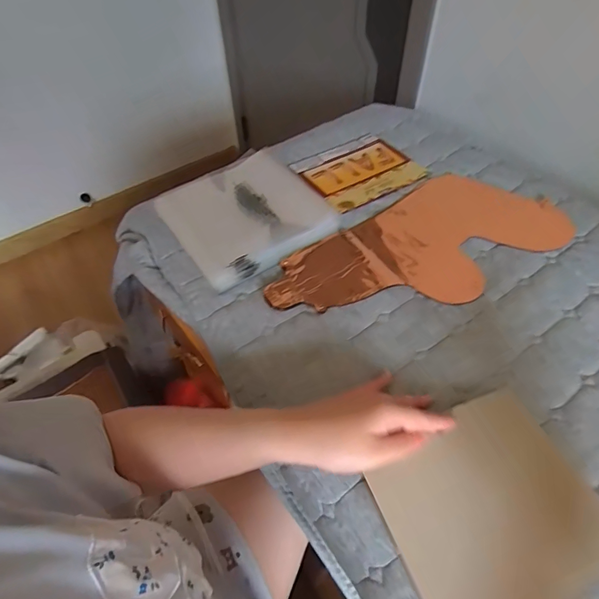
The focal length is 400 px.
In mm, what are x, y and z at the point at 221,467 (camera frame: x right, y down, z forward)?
(-75, 162, 384)

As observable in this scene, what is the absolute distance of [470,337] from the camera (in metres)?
0.482

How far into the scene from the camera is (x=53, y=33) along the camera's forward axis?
2.300ft

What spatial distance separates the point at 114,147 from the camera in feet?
4.421

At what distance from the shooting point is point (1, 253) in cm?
138.9

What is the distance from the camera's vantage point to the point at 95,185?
4.923 feet

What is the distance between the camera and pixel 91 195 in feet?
5.043

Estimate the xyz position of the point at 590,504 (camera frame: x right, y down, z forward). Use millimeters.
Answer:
(268, 189, 367)

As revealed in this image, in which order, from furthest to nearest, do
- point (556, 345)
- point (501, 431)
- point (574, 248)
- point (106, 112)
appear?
point (106, 112)
point (574, 248)
point (556, 345)
point (501, 431)

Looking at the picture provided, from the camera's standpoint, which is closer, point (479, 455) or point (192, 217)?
point (479, 455)

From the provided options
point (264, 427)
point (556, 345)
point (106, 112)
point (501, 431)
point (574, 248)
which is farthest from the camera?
point (106, 112)

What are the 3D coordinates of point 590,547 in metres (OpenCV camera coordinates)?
(0.255, 0.217, 0.349)

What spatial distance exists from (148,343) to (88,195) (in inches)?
40.17

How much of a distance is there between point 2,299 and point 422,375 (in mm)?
1491

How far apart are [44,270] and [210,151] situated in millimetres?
865

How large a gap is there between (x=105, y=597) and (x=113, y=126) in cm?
129.6

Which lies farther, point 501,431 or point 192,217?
point 192,217

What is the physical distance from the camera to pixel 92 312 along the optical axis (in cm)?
142.0

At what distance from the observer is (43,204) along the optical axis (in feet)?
4.606

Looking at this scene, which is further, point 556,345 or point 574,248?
point 574,248

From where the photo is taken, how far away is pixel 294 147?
710mm

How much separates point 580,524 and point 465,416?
0.418 ft

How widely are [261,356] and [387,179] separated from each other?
1.270 ft
